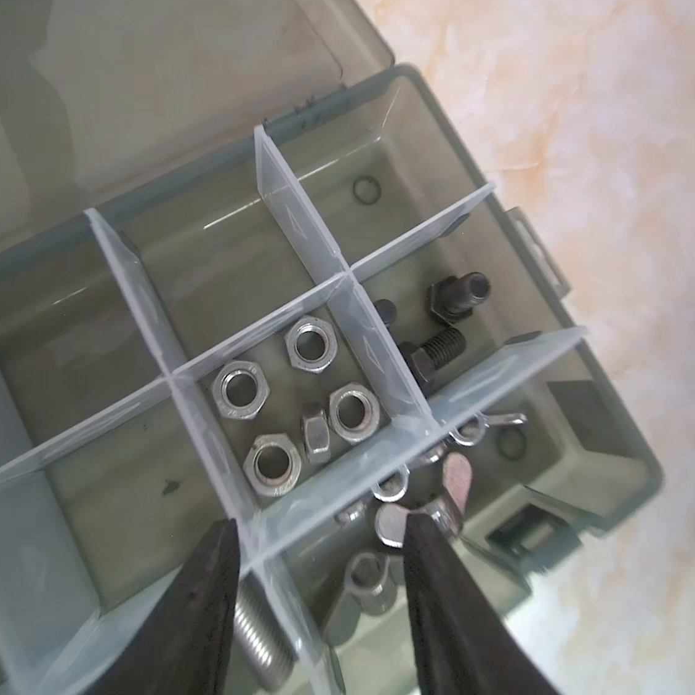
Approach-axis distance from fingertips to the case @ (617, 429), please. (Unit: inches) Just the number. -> 2.7
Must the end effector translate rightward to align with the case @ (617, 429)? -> yes
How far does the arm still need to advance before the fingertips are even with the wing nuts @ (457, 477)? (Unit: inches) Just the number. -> 3.0
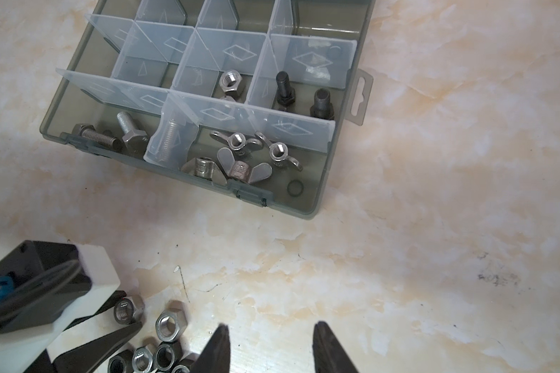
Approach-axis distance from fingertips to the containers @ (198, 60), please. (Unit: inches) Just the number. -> 8.0
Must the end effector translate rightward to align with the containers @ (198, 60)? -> no
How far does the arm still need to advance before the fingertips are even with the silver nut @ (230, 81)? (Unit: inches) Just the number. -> 9.0
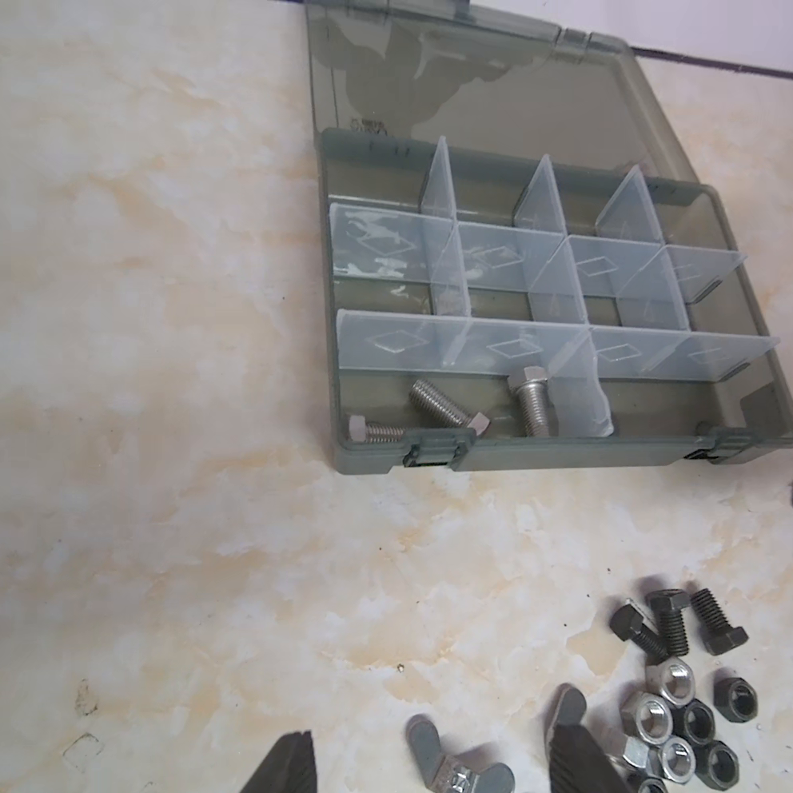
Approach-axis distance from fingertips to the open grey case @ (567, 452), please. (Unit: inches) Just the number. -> 8.2
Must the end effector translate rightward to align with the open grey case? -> yes
